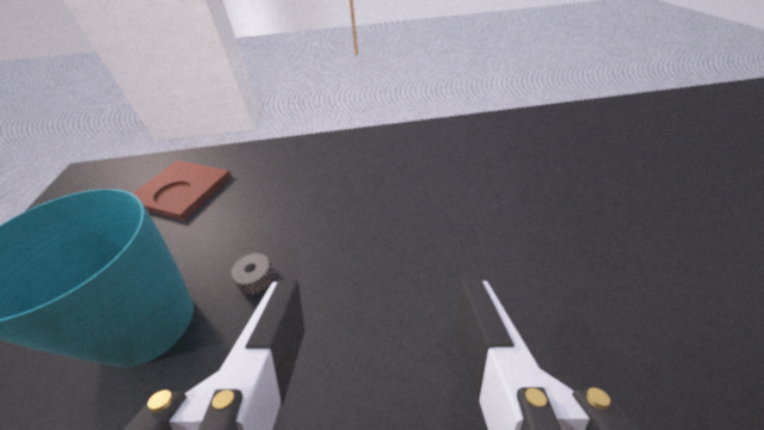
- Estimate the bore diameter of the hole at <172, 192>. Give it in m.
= 0.040
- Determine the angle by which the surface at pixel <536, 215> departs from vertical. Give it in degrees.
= 90
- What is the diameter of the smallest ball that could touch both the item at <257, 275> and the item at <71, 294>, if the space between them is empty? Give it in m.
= 0.032
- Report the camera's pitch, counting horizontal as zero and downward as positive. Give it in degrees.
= 45
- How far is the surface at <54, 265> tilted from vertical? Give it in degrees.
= 9
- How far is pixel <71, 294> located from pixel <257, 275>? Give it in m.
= 0.116
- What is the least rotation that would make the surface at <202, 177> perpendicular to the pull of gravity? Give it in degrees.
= 0
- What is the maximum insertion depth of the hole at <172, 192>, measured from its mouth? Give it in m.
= 0.004
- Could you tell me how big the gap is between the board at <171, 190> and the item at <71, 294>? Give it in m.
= 0.082
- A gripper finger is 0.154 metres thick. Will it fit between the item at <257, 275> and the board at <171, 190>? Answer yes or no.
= no
